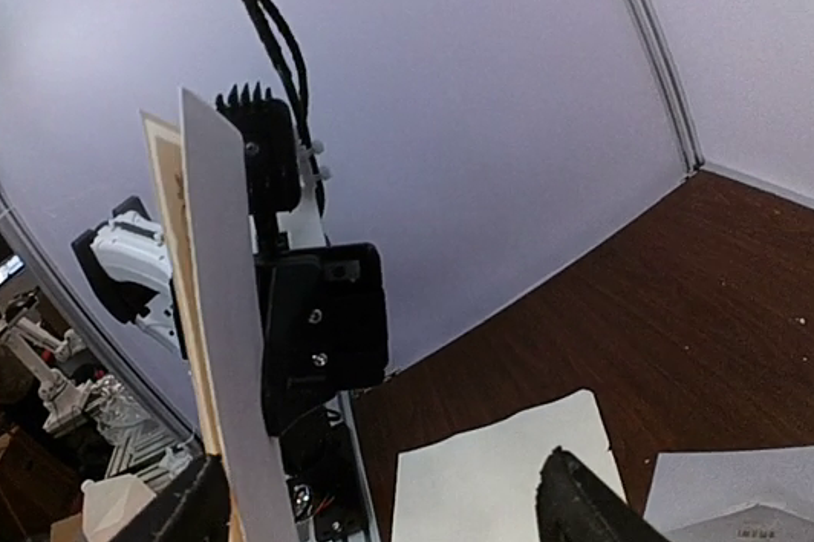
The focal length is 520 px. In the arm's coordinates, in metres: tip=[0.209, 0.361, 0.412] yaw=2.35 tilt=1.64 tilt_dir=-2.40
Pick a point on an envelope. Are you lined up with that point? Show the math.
Envelope: at (759, 504)
Spot straight below the gripper: below the image
Error right in the image ≈ 0.160 m
Error up in the image ≈ 0.132 m
Image right, in the arm's axes = (cos(yaw), sin(yaw)) = (cos(2.35), sin(2.35)) = (-0.703, 0.711)
Image up, in the arm's axes = (-sin(yaw), cos(yaw)) = (-0.711, -0.703)
Move = error right × image right + error up × image up = 0.160 × (-0.703, 0.711) + 0.132 × (-0.711, -0.703) = (-0.206, 0.021) m
New position = tip + move = (0.209, 0.361) + (-0.206, 0.021) = (0.003, 0.382) m
Length of the move = √((-0.206)² + 0.021²) = 0.207 m
Lined up (within 0.02 m)? 0.207 ≥ 0.02, so no
